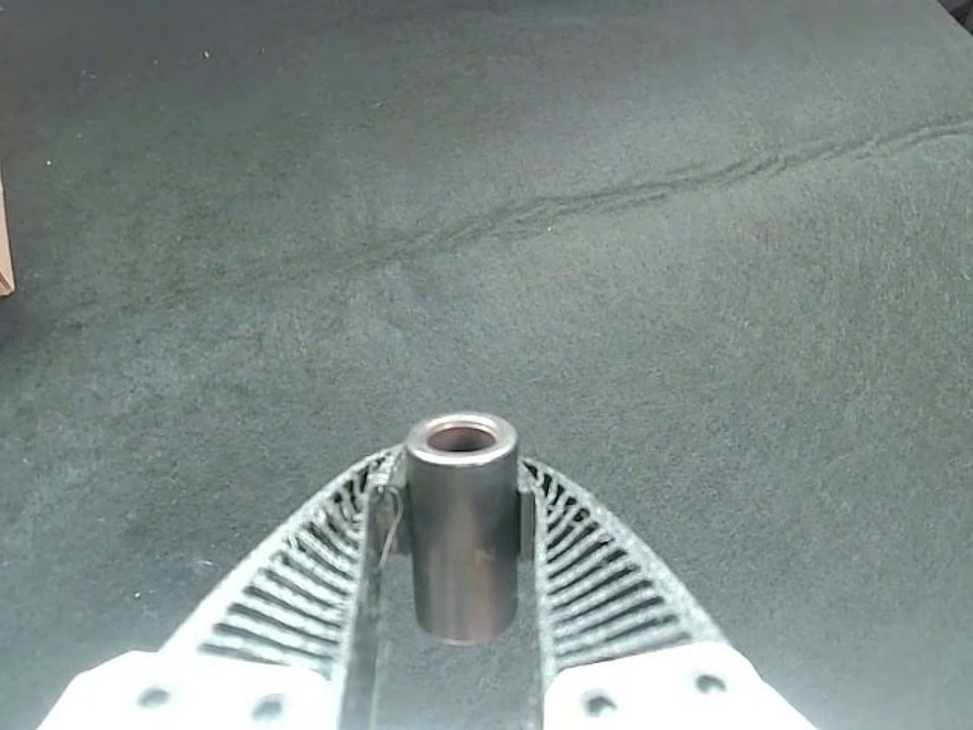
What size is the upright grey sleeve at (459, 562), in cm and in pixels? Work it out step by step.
Actual size ≈ 4.2 cm
Endpoints: (459, 414), (459, 644)
Size in the image = 644 − 414 = 230 px
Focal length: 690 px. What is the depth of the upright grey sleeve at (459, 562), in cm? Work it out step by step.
Depth = focal length × actual size ÷ size in the image = 690 × 4.2 ÷ 230 = 12.6 cm
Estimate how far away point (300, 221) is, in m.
0.31
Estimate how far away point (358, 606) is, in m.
0.09
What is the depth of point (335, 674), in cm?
8.0
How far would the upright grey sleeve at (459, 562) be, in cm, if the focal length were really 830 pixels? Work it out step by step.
Depth = focal length × actual size ÷ size in the image = 830 × 4.2 ÷ 230 = 15.2 cm
